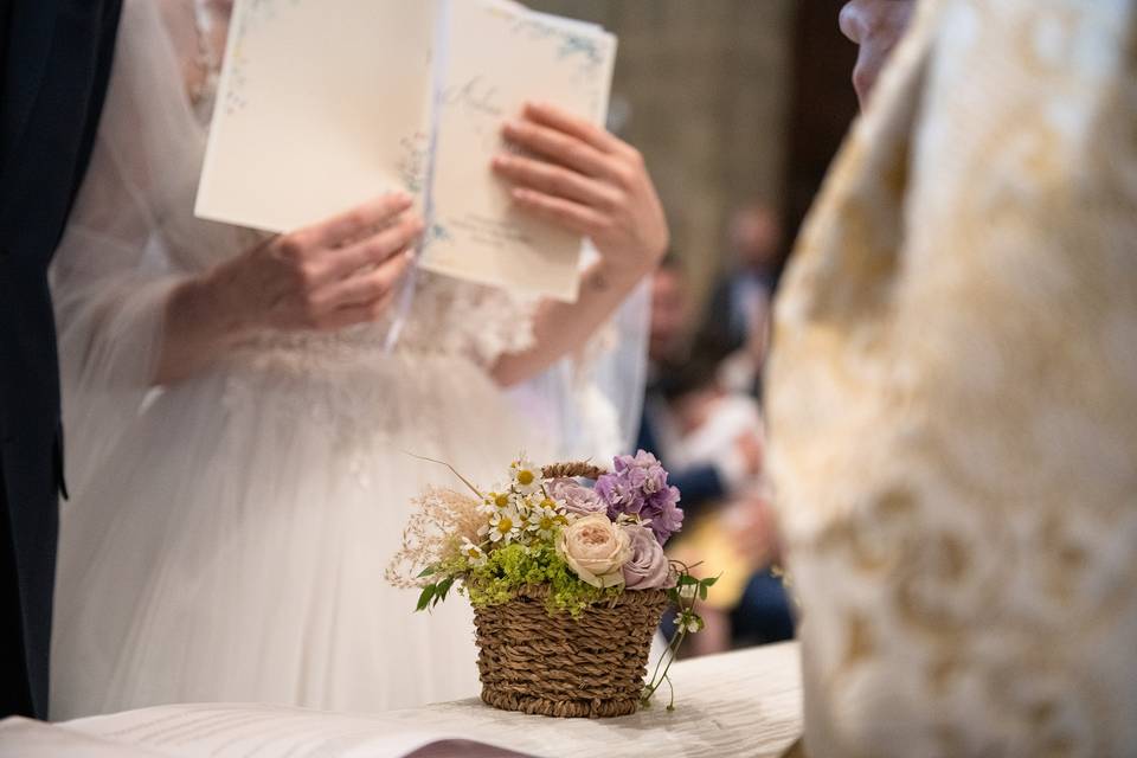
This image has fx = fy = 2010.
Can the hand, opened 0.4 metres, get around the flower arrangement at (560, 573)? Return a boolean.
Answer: true
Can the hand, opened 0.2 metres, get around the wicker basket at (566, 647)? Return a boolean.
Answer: true
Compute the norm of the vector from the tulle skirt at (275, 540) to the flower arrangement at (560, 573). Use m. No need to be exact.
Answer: The Euclidean distance from the tulle skirt at (275, 540) to the flower arrangement at (560, 573) measures 0.4 metres.
